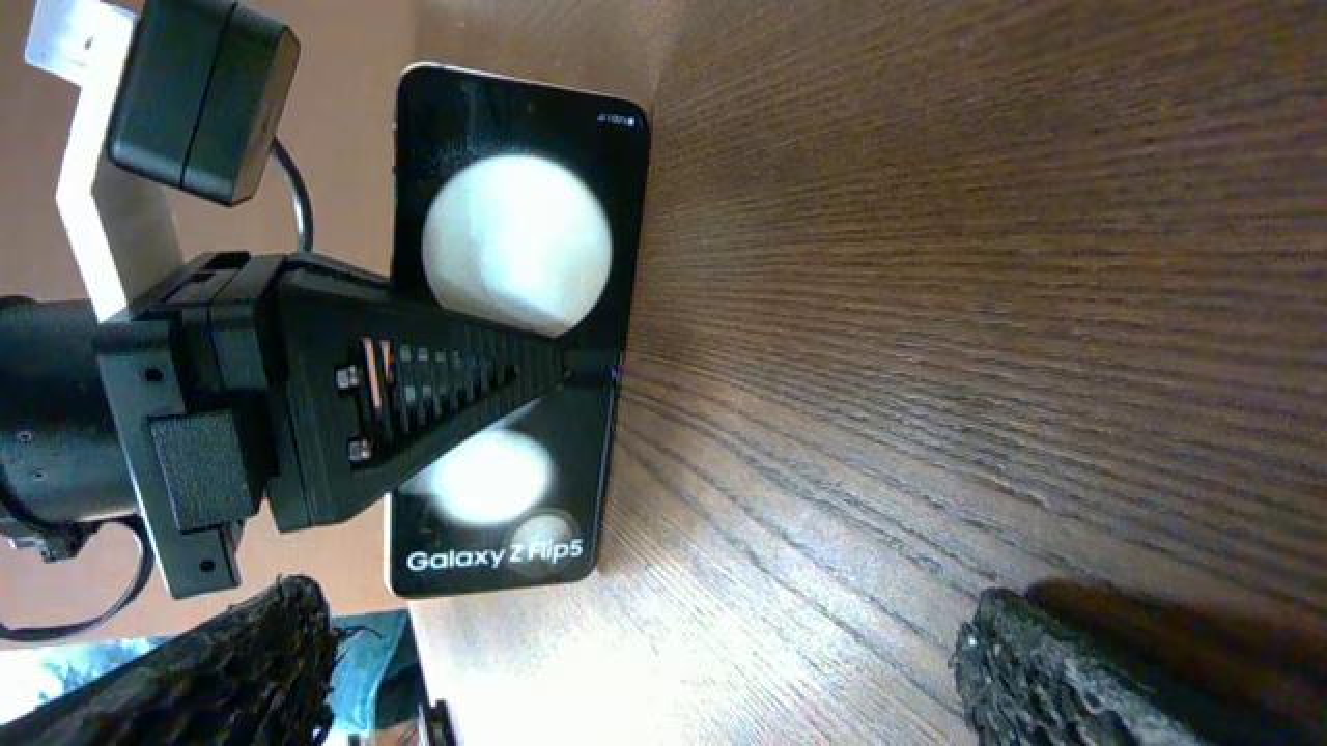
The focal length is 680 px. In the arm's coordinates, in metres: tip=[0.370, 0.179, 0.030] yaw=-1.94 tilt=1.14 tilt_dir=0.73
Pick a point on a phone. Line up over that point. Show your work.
Phone: pixel (519, 228)
Where the gripper would land: (896, 574)
Offset right in the image ≈ -0.109 m
Offset up in the image ≈ 0.076 m
Image right, in the arm's axes = (cos(yaw), sin(yaw)) = (cos(-1.94), sin(-1.94)) = (-0.361, -0.933)
Image up, in the arm's axes = (-sin(yaw), cos(yaw)) = (0.933, -0.361)
Move = offset right * image right + offset up * image up = -0.109 * (-0.361, -0.933) + 0.076 * (0.933, -0.361) = (0.110, 0.074) m
New position = tip + move = (0.370, 0.179) + (0.110, 0.074) = (0.480, 0.253) m
Length of the move = sqrt(0.110^2 + 0.074^2) = 0.133 m
Lined up before the move (within 0.02 m)? 0.133 >= 0.02, so no
